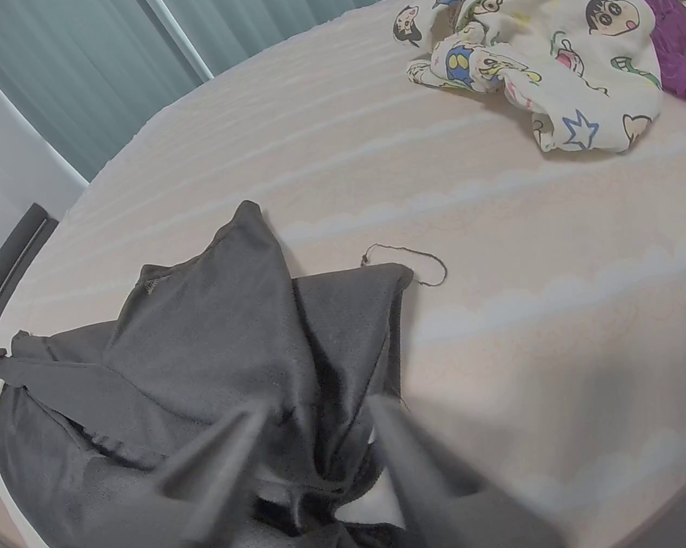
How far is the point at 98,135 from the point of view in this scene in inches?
57.93

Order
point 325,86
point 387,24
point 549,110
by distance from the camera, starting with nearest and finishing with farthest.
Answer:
point 549,110, point 325,86, point 387,24

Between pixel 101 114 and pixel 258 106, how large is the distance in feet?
6.464

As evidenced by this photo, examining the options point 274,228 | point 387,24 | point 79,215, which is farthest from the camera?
point 79,215

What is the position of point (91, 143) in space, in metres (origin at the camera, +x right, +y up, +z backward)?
(-1.933, 1.000, -1.510)

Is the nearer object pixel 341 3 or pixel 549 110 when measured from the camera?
pixel 549 110

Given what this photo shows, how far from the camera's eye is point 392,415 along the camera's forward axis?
0.095m

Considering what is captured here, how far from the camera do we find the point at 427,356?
119 millimetres

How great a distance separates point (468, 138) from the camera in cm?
18.2

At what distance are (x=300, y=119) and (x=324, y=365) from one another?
285 mm

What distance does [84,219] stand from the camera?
1.728ft

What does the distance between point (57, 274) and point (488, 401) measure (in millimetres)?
703

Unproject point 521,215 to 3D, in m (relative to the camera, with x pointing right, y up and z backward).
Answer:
(0.096, 0.030, -0.137)

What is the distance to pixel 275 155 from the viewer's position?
26.8 centimetres

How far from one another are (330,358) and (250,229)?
12.7 centimetres

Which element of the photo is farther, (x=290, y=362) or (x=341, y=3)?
(x=341, y=3)

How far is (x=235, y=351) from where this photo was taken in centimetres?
15.0

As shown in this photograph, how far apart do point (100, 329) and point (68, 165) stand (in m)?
2.570

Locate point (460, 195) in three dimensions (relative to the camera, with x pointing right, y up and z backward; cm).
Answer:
(7.1, 4.6, -15.8)

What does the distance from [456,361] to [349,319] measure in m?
0.054

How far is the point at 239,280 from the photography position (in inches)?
7.30

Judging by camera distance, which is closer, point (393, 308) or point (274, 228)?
point (393, 308)

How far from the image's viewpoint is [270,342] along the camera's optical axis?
0.469ft
